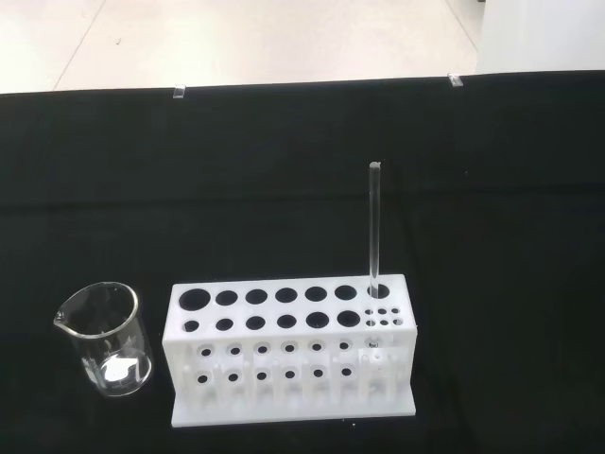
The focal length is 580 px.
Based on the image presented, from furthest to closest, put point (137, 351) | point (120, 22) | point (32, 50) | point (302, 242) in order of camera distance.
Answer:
point (120, 22)
point (32, 50)
point (302, 242)
point (137, 351)

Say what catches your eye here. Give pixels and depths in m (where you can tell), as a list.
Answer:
- white test tube rack (292, 350): 0.534 m
- thin clear glass rod (374, 228)
- small clear glass beaker (108, 338)

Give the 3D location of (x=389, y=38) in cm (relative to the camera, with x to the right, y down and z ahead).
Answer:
(40.5, -91.4, 279.6)

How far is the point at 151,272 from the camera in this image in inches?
27.79

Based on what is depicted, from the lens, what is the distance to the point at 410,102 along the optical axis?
3.319 ft

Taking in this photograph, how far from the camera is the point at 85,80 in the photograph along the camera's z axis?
2555mm

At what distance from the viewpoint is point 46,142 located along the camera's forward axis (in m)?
0.939

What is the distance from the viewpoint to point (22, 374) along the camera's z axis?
1.964ft

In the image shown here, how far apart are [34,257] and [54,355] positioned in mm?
169

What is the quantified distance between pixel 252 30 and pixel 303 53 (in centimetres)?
37.9

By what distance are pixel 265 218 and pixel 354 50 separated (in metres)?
2.115

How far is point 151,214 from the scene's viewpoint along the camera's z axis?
792 mm

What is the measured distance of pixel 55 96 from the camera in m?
1.059

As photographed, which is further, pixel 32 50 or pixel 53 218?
pixel 32 50

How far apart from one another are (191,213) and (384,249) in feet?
0.880

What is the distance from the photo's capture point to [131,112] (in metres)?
1.007

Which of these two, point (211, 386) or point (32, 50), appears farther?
point (32, 50)

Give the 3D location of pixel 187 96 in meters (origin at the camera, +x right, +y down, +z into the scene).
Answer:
(-0.213, -0.237, 1.047)
